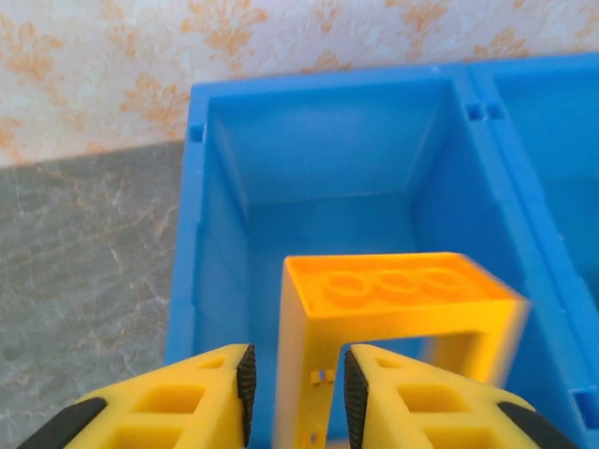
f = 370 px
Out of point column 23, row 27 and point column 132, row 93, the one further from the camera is point column 132, row 93.
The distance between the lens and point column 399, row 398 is 65 mm.
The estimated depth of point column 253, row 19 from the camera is 253 mm.
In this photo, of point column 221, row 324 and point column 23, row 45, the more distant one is point column 23, row 45.
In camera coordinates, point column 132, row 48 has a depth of 259 mm.
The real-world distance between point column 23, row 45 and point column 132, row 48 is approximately 69 mm.
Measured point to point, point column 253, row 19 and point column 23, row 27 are 149 mm apart.
